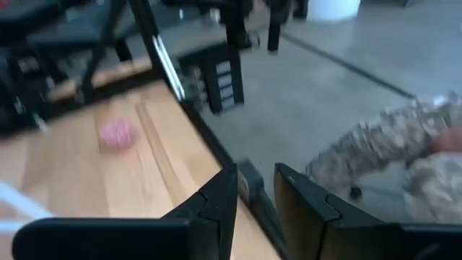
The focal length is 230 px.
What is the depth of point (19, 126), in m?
0.536
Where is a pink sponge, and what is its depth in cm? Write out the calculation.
Location: (118, 130)
Edges: (114, 120), (120, 149)
Span in the image = sqrt((120 - 114)**2 + (149 - 120)**2) = 30 px
True span ~ 6.0 cm
Distance = focal length * true span / span in the image = 230 * 6.0 / 30 = 46.0 cm
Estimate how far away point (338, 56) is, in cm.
228.7
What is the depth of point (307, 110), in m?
1.759
